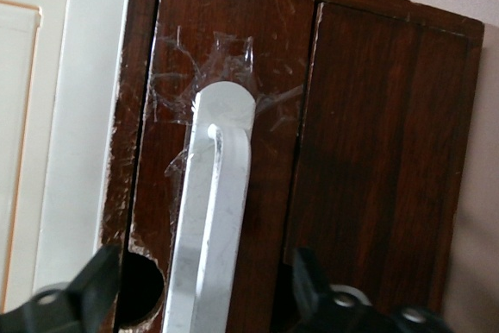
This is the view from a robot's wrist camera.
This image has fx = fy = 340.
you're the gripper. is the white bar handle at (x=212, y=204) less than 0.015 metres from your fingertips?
no
